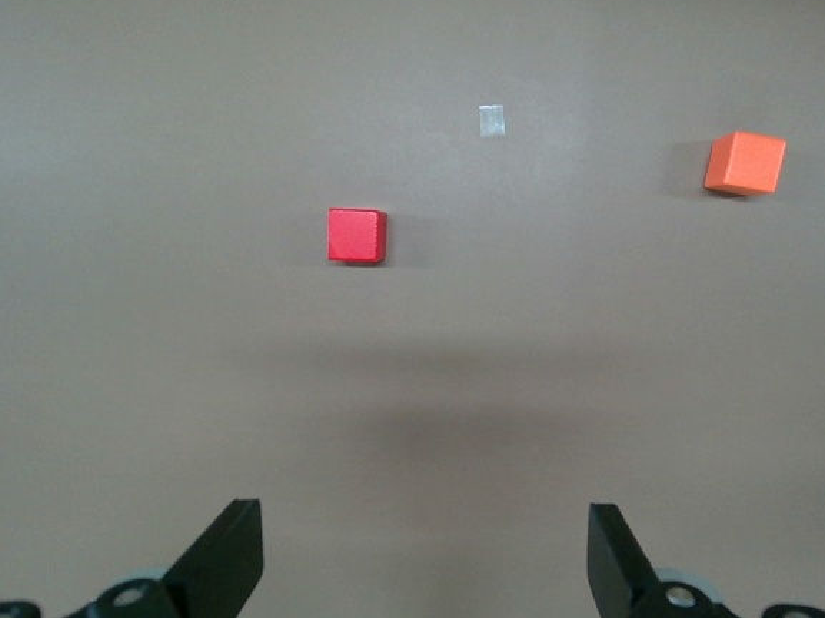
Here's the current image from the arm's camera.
1. How far is the red block at pixel (358, 231) beyond where the jaws currently end, along the gripper axis (mm)?
Around 372mm to go.
2. what in-plane offset gets the end effector aligned with the red block at pixel (358, 231) in the wrist cam view
In mm, please.
Correction is 89mm left and 100mm up.
